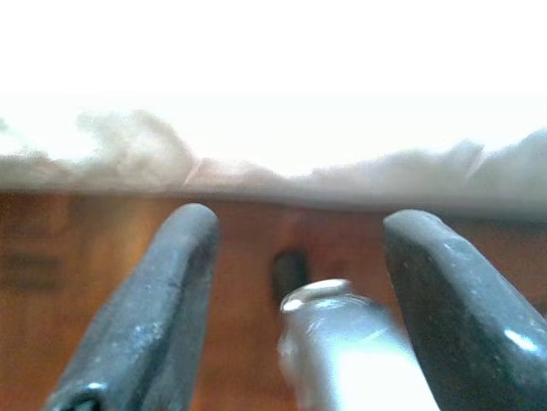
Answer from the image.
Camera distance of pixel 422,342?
8.0 centimeters
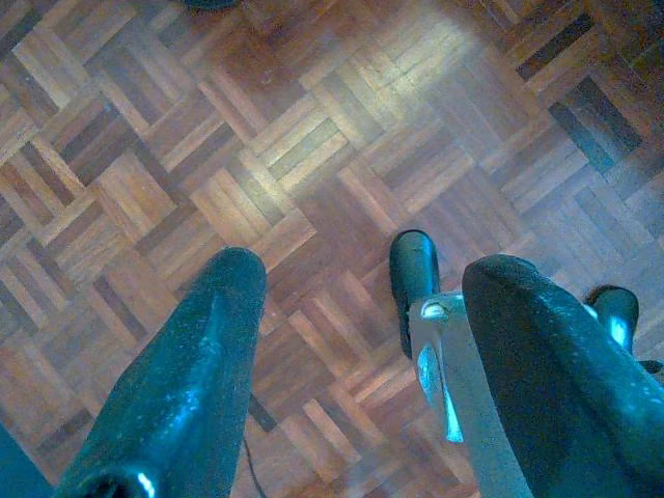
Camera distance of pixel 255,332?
8.7 centimeters
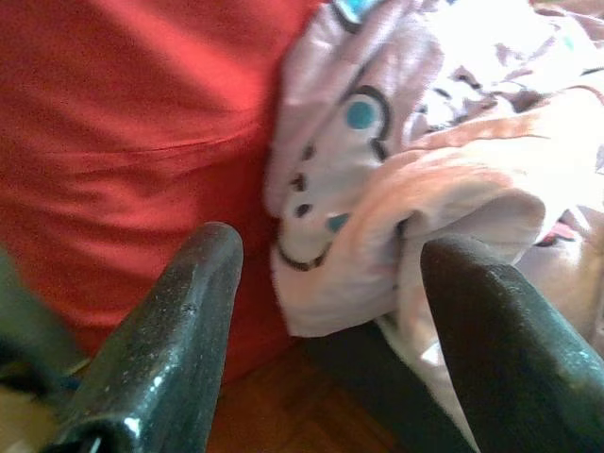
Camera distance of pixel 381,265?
28.8 centimeters
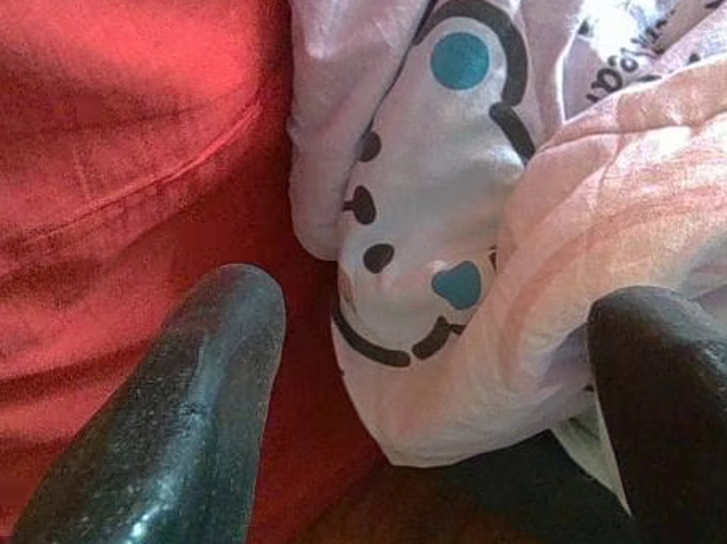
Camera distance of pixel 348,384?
38.5 centimeters
